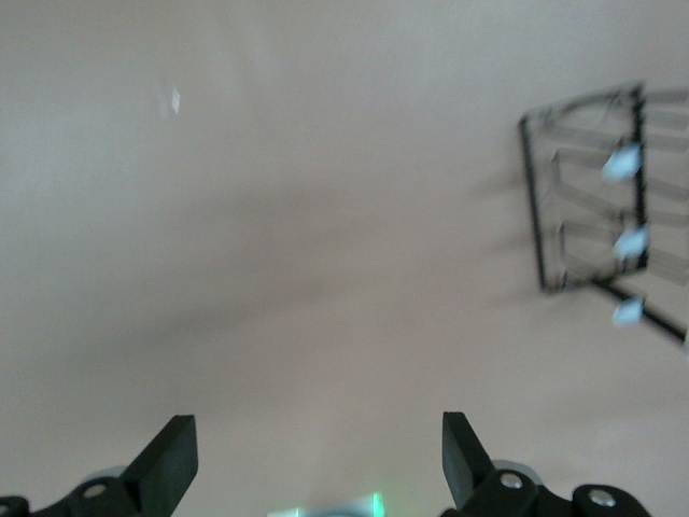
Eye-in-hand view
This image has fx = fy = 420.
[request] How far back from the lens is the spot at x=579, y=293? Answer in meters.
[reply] Around 0.553 meters.
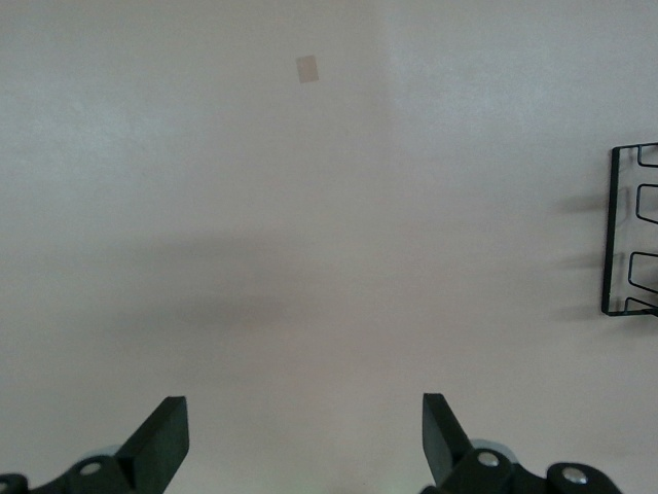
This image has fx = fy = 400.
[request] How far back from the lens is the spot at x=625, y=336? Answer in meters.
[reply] Around 0.562 meters.
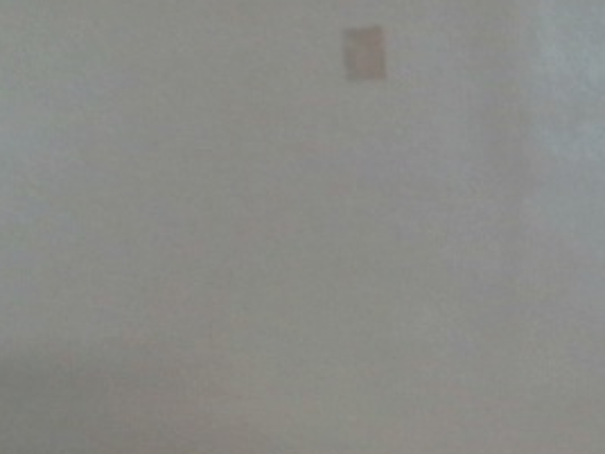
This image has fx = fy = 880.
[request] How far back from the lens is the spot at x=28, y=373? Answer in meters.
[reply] Around 0.536 meters.
